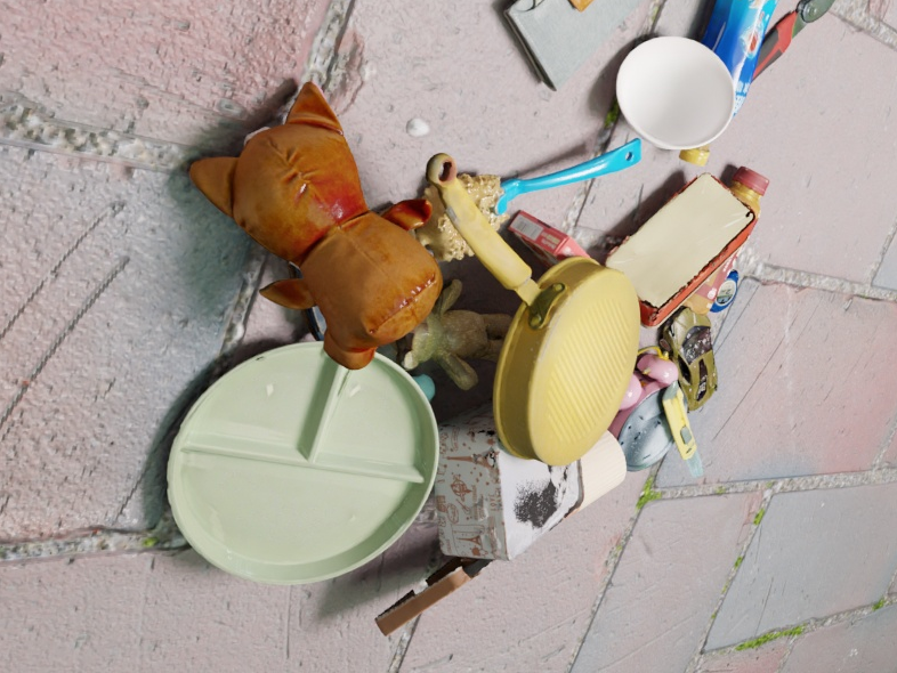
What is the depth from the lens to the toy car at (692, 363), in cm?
129.4
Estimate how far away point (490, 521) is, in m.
0.989
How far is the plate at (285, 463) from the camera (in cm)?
90.8
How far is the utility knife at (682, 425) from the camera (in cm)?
127.1
